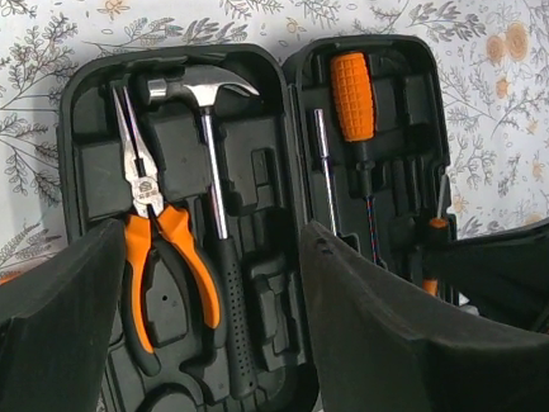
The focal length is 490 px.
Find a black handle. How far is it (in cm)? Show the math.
Location: (240, 354)
Edge pixels: (228, 238), (245, 396)
Span in pixels = √((245 - 228)² + (396 - 238)²) = 159 px
Real span ≈ 10.4 cm
Distance from the camera = focal length × real span / span in pixels = 490 × 10.4 / 159 = 32.1 cm
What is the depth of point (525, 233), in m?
0.322
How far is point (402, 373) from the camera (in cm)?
6.8
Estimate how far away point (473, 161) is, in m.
0.468
